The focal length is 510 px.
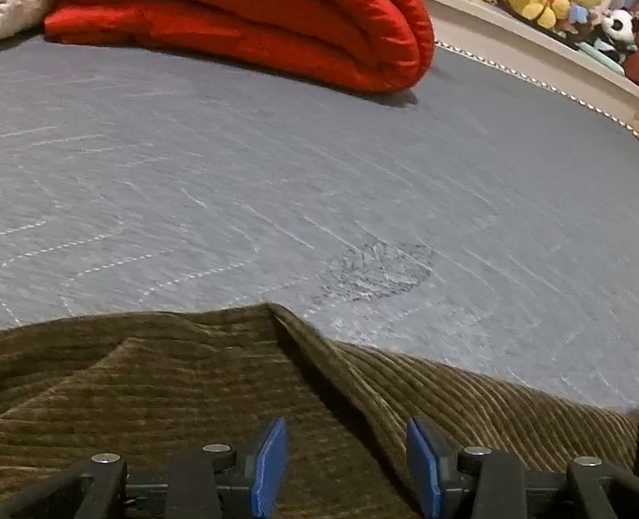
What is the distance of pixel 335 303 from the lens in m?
0.378

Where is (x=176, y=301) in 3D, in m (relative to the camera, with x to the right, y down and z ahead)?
(-0.096, 0.027, 0.335)

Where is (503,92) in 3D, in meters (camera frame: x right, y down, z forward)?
(0.421, -0.396, 1.096)

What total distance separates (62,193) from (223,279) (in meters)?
0.164

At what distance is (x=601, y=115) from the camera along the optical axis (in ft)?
4.392

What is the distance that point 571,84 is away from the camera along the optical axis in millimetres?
1330

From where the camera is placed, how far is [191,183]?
45.2cm

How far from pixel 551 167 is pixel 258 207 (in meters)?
0.565

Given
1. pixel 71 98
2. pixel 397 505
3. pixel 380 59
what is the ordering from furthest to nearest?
pixel 380 59 → pixel 71 98 → pixel 397 505

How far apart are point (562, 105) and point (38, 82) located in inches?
49.11

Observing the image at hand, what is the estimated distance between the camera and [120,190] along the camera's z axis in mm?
415

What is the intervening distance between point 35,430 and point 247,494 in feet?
0.554

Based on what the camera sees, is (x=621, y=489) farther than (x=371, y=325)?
No

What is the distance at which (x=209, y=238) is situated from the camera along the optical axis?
397mm

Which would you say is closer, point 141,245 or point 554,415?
point 554,415

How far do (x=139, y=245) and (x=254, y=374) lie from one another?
145mm

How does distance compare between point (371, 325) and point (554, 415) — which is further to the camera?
point (371, 325)

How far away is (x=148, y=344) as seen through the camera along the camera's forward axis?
27.5 cm

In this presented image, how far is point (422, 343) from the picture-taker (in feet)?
1.222

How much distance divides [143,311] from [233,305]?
0.206 feet

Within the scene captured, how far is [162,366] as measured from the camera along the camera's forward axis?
10.56 inches

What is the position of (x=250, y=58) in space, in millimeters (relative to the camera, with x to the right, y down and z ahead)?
(-105, -299, 715)

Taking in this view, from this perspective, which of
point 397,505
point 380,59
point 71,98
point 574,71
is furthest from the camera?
point 574,71
